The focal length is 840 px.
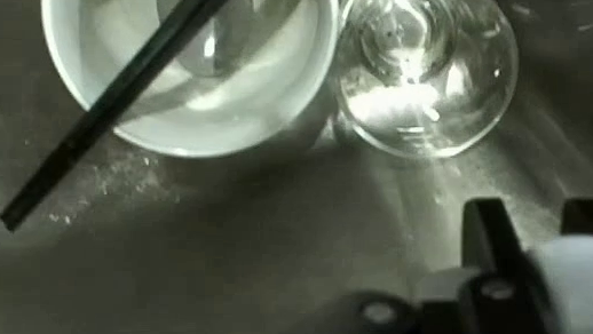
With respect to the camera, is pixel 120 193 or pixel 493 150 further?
pixel 120 193

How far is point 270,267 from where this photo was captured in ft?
1.252

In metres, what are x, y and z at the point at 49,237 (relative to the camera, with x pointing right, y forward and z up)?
(-0.121, 0.434, -0.035)

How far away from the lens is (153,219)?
42.7cm

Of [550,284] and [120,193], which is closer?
[550,284]

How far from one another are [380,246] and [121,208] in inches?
5.29

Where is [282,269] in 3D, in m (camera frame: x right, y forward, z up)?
(-0.006, 0.379, -0.046)

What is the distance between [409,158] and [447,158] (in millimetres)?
30

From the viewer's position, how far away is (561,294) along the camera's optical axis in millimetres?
127

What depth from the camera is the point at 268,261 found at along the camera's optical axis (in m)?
0.385

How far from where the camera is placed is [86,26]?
34.5 centimetres

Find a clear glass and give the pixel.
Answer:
(427, 69)

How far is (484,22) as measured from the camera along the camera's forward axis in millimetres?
370

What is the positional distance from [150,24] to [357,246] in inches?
5.27

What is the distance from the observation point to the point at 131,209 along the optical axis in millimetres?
429

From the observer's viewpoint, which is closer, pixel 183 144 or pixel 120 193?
pixel 183 144

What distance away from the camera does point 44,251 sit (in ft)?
1.426

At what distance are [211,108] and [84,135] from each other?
0.052 metres
